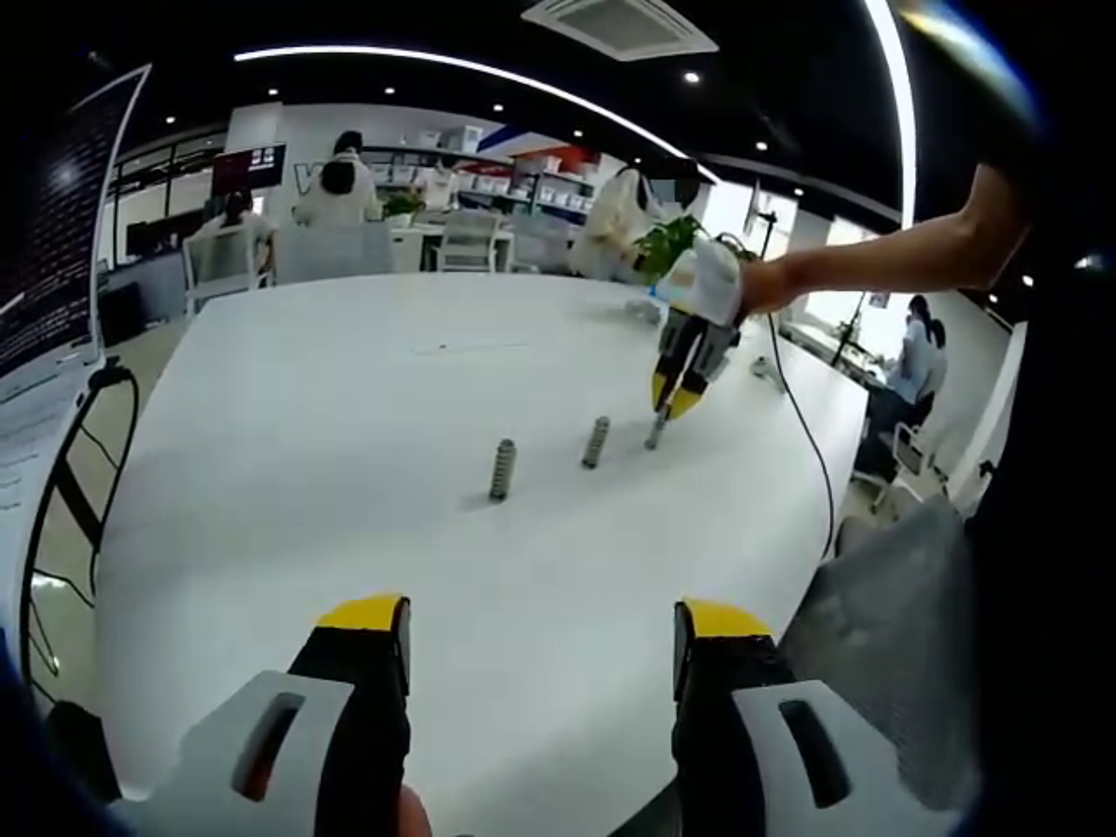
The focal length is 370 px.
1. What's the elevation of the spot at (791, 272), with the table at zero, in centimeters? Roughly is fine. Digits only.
25
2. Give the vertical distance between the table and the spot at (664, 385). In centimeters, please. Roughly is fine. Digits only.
8
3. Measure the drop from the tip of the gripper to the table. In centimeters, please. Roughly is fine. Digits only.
12
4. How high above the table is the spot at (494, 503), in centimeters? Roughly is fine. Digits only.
0
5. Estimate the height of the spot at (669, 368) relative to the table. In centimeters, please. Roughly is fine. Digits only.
10
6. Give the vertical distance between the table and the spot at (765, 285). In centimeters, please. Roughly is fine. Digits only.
23
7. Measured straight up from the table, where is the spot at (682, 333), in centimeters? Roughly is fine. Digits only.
14
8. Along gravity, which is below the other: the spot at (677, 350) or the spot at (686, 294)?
spot at (677, 350)
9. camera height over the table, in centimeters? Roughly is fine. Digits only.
23
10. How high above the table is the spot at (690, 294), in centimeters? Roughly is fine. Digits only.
19
